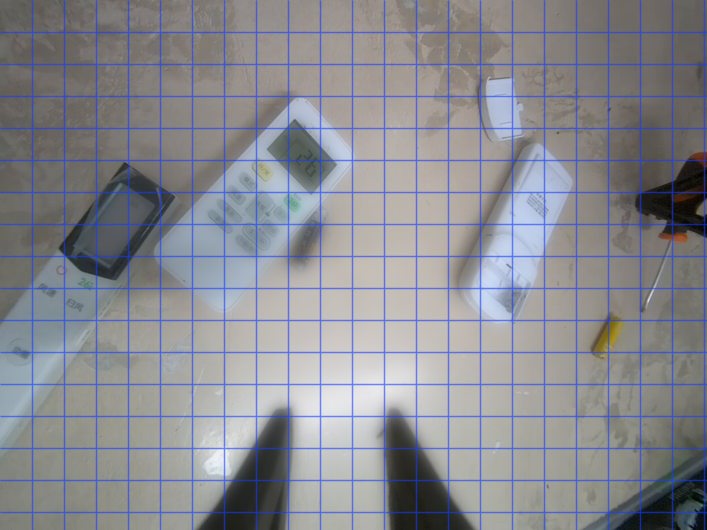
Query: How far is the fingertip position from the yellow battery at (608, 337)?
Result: 32.9 centimeters in a straight line.
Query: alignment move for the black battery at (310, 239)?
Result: Shift 1.5 centimeters to the left and 0.7 centimeters up.
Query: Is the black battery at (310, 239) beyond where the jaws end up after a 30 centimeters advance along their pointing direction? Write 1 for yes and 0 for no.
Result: 0
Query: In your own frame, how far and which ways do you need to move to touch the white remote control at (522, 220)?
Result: 15.8 centimeters to the right, 0.2 centimeters up and 17.0 centimeters forward in the gripper frame.
